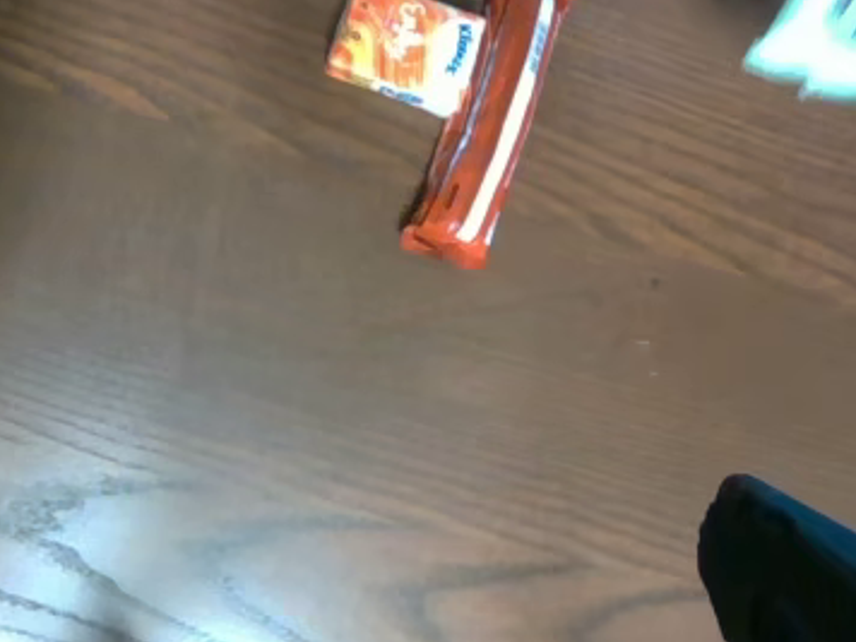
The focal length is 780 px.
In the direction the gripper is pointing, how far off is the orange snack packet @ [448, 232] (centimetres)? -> 30.8
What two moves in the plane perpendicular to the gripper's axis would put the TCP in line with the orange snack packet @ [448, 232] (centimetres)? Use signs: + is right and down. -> (6.5, 10.8)
